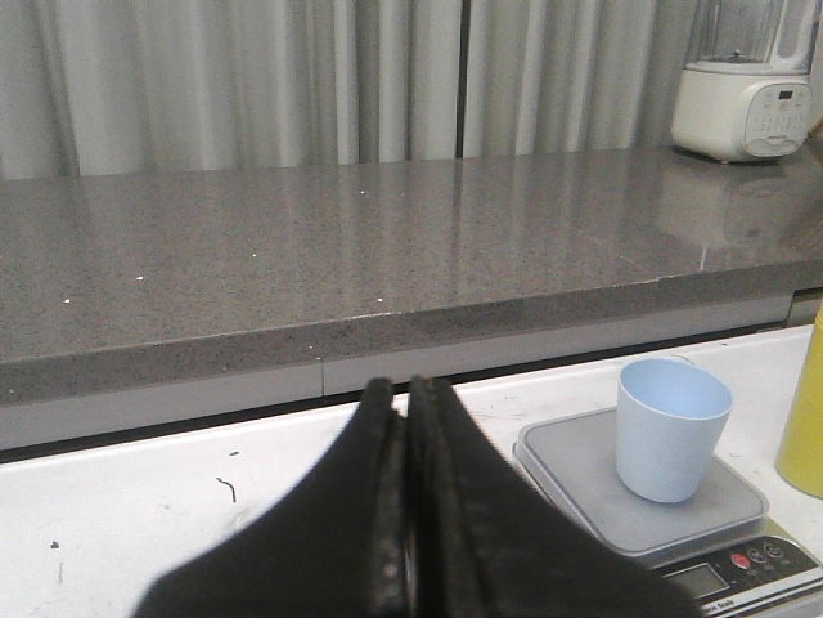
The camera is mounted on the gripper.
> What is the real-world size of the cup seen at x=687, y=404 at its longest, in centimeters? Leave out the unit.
10.2
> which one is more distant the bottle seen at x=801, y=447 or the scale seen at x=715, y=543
bottle
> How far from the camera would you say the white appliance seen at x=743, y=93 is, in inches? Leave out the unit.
45.3
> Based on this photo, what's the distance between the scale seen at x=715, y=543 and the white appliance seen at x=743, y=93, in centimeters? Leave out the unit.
96.5
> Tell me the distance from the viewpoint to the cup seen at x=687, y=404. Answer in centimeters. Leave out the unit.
46.2
